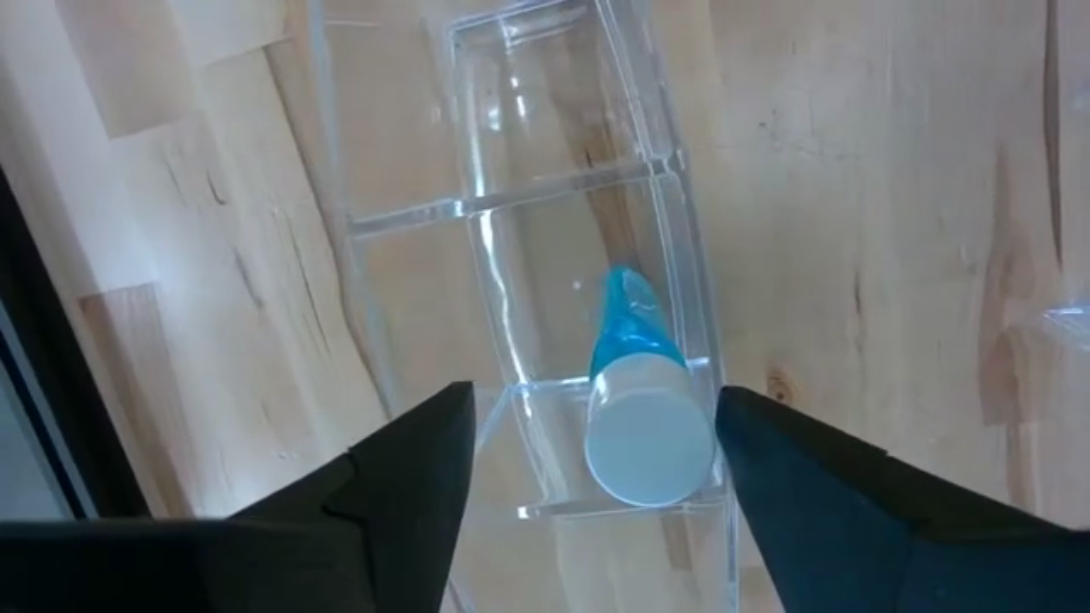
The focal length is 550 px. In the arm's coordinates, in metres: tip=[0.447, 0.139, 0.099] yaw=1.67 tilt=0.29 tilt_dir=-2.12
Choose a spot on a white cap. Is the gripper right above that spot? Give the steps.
White cap: at (649, 445)
Going straight down, the gripper lands at: (601, 408)
Offset right in the image ~ 0.011 m
Offset up in the image ~ -0.004 m
Image right, in the arm's axes = (cos(yaw), sin(yaw)) = (cos(1.67), sin(1.67)) = (-0.099, 0.995)
Image up, in the arm's axes = (-sin(yaw), cos(yaw)) = (-0.995, -0.099)
Move = offset right * image right + offset up * image up = 0.011 * (-0.099, 0.995) + (-0.004) * (-0.995, -0.099) = (0.003, 0.011) m
Goal = tip + move = (0.447, 0.139) + (0.003, 0.011) = (0.450, 0.150) m
Distance to move = sqrt(0.003**2 + 0.011**2) = 0.011 m
Lined up (within 0.02 m)? 0.011 < 0.02, so yes
